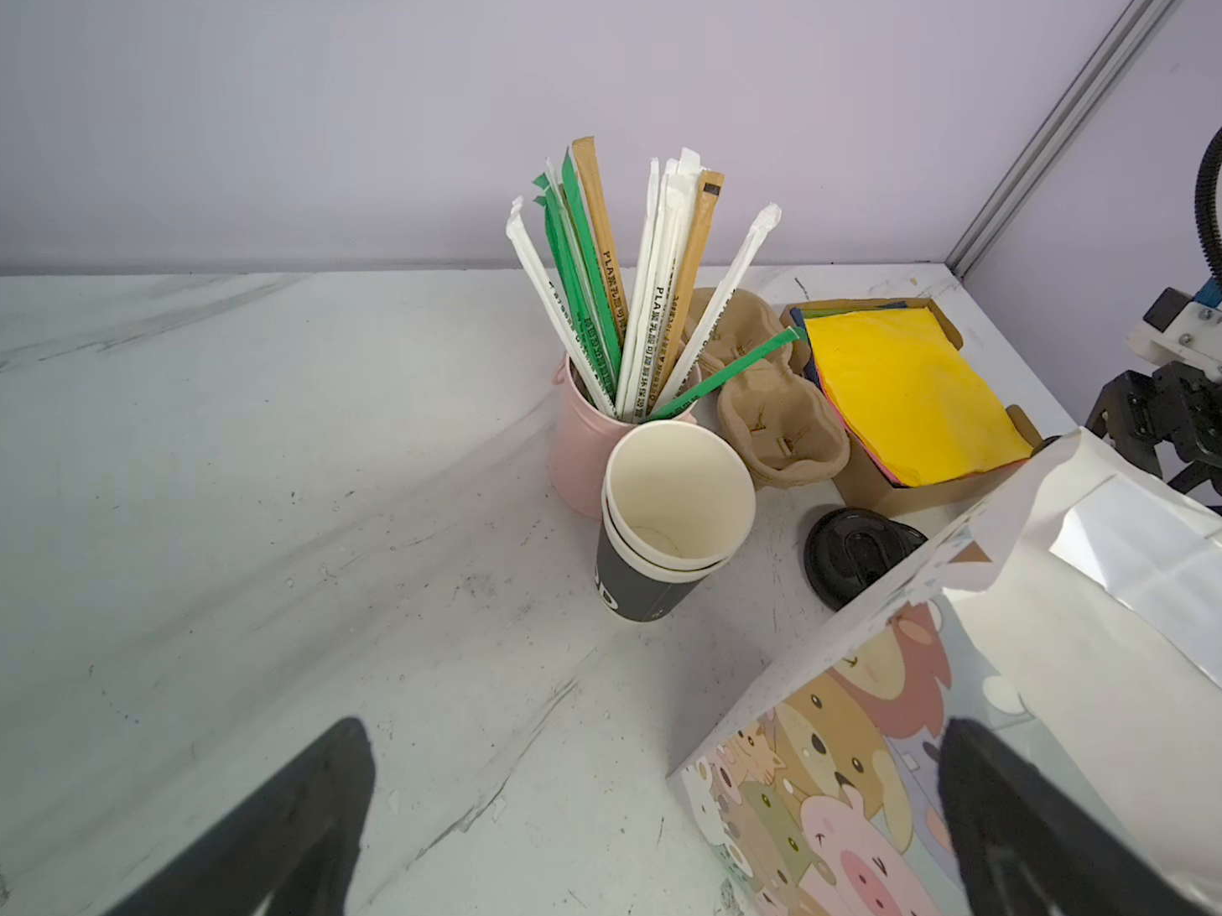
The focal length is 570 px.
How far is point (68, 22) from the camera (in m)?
0.363
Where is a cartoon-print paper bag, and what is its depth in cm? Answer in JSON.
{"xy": [804, 789], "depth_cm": 21.7}
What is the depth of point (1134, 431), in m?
0.351
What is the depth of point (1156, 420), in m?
0.349
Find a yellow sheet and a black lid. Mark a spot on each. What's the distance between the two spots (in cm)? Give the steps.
Yellow sheet: at (905, 391), depth ≈ 54.8 cm
Black lid: at (860, 545), depth ≈ 45.4 cm
Difference in the image plane ≈ 14.4 cm
Depth difference = 54.8 − 45.4 = 9.4 cm
Total distance = √(difference in the image plane² + depth difference²) = √(14.4² + 9.4²) = 17.2 cm
